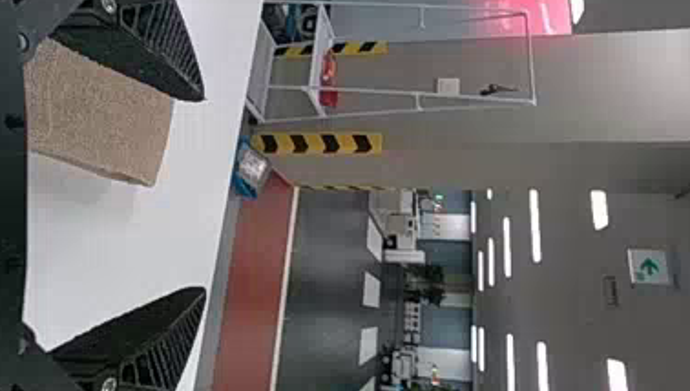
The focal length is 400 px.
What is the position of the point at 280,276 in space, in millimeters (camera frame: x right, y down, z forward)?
(-499, 629, 3098)

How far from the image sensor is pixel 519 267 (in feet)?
23.792

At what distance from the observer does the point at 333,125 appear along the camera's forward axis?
2.332m

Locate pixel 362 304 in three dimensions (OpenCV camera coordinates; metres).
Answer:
(0.284, 1.745, 6.382)

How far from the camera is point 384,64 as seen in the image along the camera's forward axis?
2.394 metres

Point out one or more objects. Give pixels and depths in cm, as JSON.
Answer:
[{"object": "towel", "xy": [103, 112], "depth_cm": 30.8}]

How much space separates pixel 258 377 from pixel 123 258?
2.694 m

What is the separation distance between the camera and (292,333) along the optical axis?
3387 millimetres

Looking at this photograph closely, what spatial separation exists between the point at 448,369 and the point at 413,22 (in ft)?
43.723

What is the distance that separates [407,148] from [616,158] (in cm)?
114.3

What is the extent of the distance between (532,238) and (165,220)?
6.942 meters

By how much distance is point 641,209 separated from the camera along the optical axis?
301.2 centimetres

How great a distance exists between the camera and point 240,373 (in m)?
2.517

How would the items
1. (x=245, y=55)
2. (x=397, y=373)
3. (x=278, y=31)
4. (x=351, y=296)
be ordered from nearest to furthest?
(x=245, y=55)
(x=278, y=31)
(x=351, y=296)
(x=397, y=373)

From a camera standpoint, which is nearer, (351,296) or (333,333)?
(333,333)

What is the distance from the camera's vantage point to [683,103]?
193.2 centimetres

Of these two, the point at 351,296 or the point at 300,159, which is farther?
the point at 351,296

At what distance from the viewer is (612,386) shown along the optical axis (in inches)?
132.39
